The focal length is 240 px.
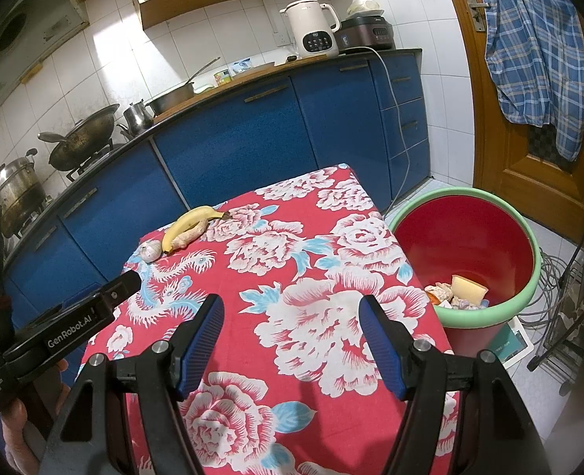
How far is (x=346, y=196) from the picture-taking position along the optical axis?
40.7 centimetres

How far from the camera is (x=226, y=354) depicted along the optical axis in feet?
0.78

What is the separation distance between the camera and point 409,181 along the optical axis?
1.17 m

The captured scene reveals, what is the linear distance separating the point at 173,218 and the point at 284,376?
0.62 metres

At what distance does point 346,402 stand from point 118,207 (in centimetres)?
72.2

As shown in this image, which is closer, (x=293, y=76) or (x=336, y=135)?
(x=293, y=76)

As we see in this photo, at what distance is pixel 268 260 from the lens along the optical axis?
34.1 cm

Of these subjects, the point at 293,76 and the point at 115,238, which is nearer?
the point at 115,238

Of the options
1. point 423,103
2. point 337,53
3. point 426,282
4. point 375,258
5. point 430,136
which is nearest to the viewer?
point 375,258

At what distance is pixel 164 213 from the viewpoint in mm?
655

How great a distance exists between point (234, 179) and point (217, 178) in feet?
0.18

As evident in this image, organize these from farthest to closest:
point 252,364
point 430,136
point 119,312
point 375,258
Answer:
1. point 430,136
2. point 119,312
3. point 375,258
4. point 252,364

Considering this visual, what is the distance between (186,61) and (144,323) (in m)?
1.13

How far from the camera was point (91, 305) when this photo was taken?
0.10m

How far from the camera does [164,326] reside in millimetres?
298

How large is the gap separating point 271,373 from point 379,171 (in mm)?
1016

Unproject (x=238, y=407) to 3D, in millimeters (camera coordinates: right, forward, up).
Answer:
(-51, 185, -163)

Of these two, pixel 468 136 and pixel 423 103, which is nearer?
pixel 468 136

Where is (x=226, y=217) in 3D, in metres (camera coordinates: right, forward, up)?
(-0.133, 0.478, 0.041)

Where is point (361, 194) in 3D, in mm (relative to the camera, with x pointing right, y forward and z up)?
(118, 395, 74)

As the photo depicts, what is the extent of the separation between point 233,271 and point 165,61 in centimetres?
109.6

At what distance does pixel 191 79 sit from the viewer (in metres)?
0.67

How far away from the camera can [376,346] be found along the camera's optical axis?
0.298 ft
